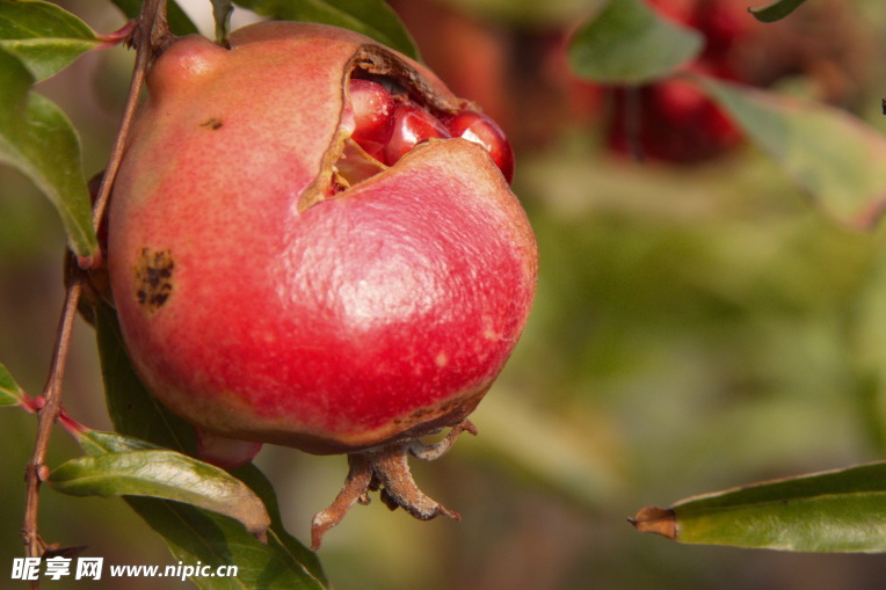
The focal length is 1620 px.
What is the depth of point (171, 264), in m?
0.267
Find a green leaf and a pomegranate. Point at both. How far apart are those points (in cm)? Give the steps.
Green leaf: pixel (862, 505), depth ≈ 30.1 cm
Pomegranate: pixel (318, 253), depth ≈ 26.4 cm
Offset across the image ≈ 10.7 cm
Depth offset = 30.1 - 26.4 = 3.7 cm
Straight-line distance = √(offset across the image² + depth offset²) = √(10.7² + 3.7²) = 11.3 cm
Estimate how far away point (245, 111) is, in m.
0.276
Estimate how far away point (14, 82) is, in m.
0.263
